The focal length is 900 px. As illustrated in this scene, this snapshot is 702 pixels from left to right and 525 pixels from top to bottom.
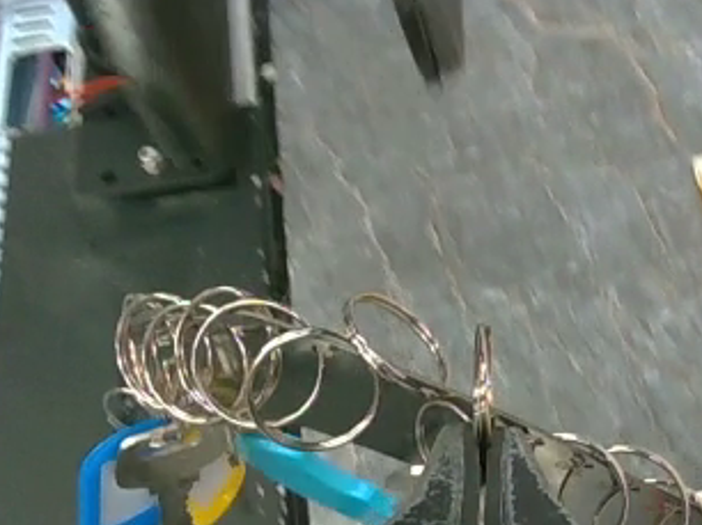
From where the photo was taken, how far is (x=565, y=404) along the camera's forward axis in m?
0.34

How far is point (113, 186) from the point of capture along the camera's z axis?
0.42m

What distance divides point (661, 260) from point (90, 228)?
0.25 m

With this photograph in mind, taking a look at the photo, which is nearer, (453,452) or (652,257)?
(453,452)

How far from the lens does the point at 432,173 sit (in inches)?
16.19

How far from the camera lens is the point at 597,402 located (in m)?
0.34

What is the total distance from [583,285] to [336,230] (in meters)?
0.11

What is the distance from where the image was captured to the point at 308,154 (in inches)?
16.86

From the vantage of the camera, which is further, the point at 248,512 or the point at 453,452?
the point at 248,512

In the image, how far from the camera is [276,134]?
0.44 m

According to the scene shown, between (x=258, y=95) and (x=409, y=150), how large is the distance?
0.08 m

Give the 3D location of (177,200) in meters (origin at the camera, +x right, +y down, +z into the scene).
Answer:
(-0.075, -0.027, 0.419)

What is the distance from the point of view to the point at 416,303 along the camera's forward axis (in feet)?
1.23

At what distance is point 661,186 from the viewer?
0.39m

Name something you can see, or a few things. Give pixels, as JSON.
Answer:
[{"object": "keyring", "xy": [482, 379]}, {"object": "keys", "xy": [154, 487]}, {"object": "cyan clip", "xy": [315, 473]}]

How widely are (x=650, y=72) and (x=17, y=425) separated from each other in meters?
0.32

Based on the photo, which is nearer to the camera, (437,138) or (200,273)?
(200,273)

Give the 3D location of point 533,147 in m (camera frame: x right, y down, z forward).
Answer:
(0.084, -0.053, 0.410)
